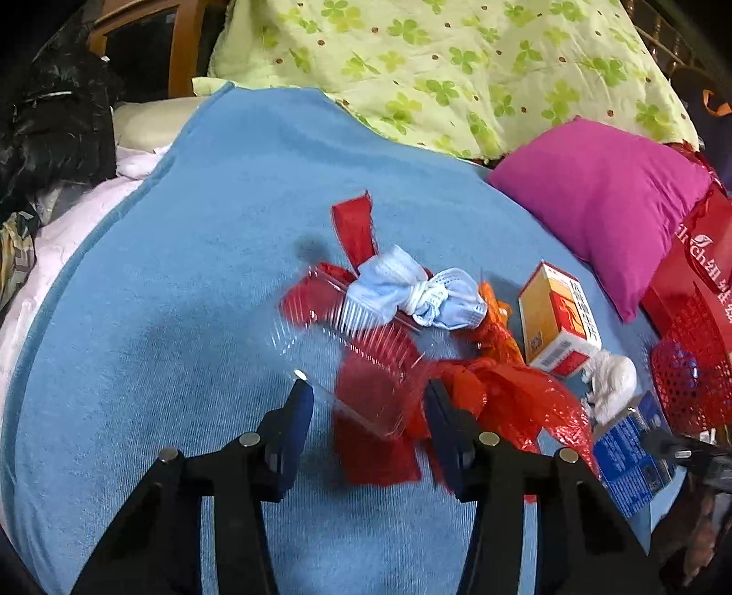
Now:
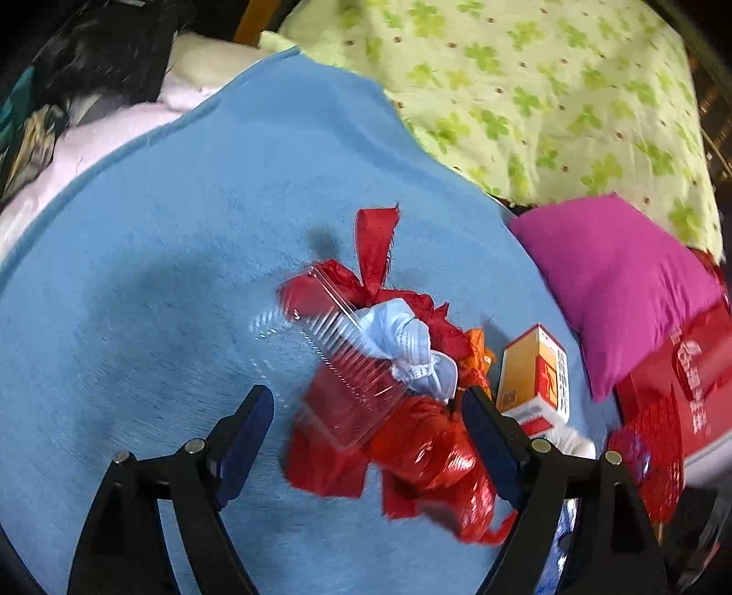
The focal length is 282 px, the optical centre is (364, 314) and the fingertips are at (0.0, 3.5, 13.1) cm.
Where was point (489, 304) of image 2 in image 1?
[491, 261]
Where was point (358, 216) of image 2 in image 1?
[333, 213]
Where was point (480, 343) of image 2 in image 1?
[490, 297]
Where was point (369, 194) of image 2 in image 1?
[342, 193]
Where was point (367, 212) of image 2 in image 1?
[339, 206]
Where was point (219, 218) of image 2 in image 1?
[205, 259]
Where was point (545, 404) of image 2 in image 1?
[572, 337]
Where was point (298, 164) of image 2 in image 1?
[266, 187]
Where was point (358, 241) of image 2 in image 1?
[341, 237]
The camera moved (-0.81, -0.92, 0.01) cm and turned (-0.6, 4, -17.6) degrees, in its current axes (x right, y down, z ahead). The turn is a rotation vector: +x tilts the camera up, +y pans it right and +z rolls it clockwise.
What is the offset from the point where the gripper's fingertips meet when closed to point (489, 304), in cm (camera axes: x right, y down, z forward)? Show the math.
Match in image 1: (491, 261)
Lens distortion: too large to triangulate
Depth by eye: about 26.9 cm
Right of the camera: about 12.9 cm
Down from the camera: about -1.0 cm
Offset = (right, down, depth) - fingertips = (12.9, -1.0, 26.9) - (0.0, 3.5, 13.1) = (12.9, -4.5, 13.8) cm
If I closed now, would that point be between the fingertips? no
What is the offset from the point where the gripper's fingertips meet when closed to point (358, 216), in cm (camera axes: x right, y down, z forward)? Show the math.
Match in image 1: (333, 213)
Lens distortion: too large to triangulate
Depth by eye: about 15.7 cm
Right of the camera: about -0.3 cm
Down from the camera: about -5.7 cm
Offset = (right, down, depth) - fingertips = (-0.3, -5.7, 15.7) - (0.0, 3.5, 13.1) = (-0.3, -9.2, 2.6) cm
If I closed now, would that point be between the fingertips? no
